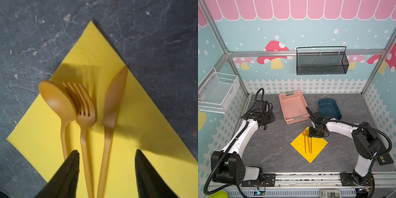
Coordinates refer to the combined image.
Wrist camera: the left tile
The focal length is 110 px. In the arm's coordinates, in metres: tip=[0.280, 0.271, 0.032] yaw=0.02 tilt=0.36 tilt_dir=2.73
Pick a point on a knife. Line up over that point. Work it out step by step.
Knife: at (113, 102)
Spot straight below the gripper: (111, 144)
Gap right in the picture ≈ 0.002 m
Gap up in the picture ≈ 0.042 m
Picture right, in the arm's axes = (cos(yaw), sin(yaw)) = (cos(0.02), sin(0.02)) = (1.000, 0.020)
Picture up, in the arm's axes = (-sin(yaw), cos(yaw)) = (-0.020, 1.000)
Move = gap right · picture right + gap up · picture up = 0.002 · (1.000, 0.020) + 0.042 · (-0.020, 1.000) = (0.001, 0.042) m
New position = tip + move = (0.280, 0.271) + (0.001, 0.042) = (0.281, 0.313) m
Length of the move = √(0.001² + 0.042²) = 0.042 m
Already lined up (within 0.02 m)? 0.042 ≥ 0.02, so no
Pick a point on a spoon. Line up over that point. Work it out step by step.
Spoon: at (57, 101)
Spot straight below the gripper: (111, 144)
Gap right in the picture ≈ -0.047 m
Gap up in the picture ≈ 0.041 m
Picture right, in the arm's axes = (cos(yaw), sin(yaw)) = (cos(0.02), sin(0.02)) = (1.000, 0.020)
Picture up, in the arm's axes = (-sin(yaw), cos(yaw)) = (-0.020, 1.000)
Move = gap right · picture right + gap up · picture up = -0.047 · (1.000, 0.020) + 0.041 · (-0.020, 1.000) = (-0.048, 0.040) m
New position = tip + move = (0.280, 0.271) + (-0.048, 0.040) = (0.232, 0.311) m
Length of the move = √((-0.048)² + 0.040²) = 0.062 m
Already lined up (within 0.02 m)? 0.062 ≥ 0.02, so no
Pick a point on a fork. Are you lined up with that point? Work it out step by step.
Fork: at (85, 110)
Spot straight below the gripper: (111, 144)
Gap right in the picture ≈ -0.022 m
Gap up in the picture ≈ 0.033 m
Picture right, in the arm's axes = (cos(yaw), sin(yaw)) = (cos(0.02), sin(0.02)) = (1.000, 0.020)
Picture up, in the arm's axes = (-sin(yaw), cos(yaw)) = (-0.020, 1.000)
Move = gap right · picture right + gap up · picture up = -0.022 · (1.000, 0.020) + 0.033 · (-0.020, 1.000) = (-0.023, 0.033) m
New position = tip + move = (0.280, 0.271) + (-0.023, 0.033) = (0.257, 0.304) m
Length of the move = √((-0.023)² + 0.033²) = 0.040 m
Lined up (within 0.02 m)? 0.040 ≥ 0.02, so no
